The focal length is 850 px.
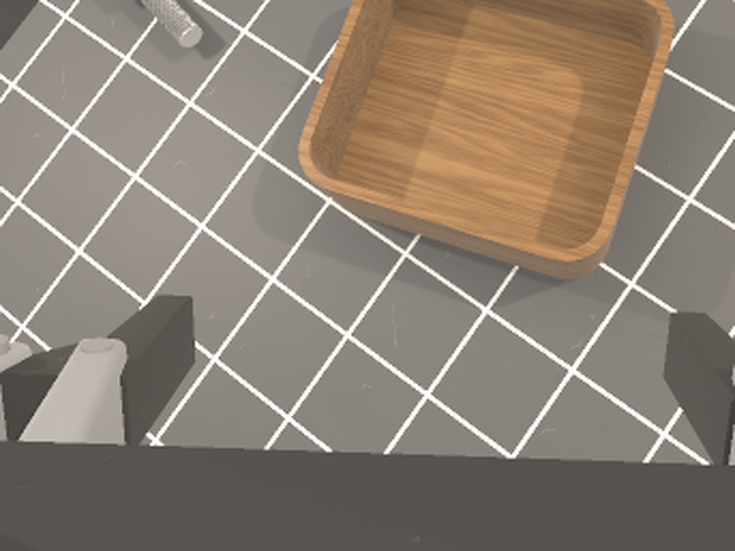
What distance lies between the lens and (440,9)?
0.486 metres

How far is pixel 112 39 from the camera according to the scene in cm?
53.8

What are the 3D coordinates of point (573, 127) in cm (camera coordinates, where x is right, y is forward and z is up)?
(11.3, 45.6, 8.1)

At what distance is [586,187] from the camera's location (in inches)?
17.67

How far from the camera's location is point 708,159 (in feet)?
1.439

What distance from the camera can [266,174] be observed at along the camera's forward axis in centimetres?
49.8

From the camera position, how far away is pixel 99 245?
516 mm

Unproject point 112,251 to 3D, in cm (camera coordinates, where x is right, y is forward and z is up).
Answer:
(-15.1, 51.4, 1.5)

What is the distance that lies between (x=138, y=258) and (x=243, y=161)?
84 millimetres

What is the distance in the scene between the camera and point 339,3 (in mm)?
505

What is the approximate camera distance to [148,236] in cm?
51.0

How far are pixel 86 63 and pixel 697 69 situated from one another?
1.211 ft
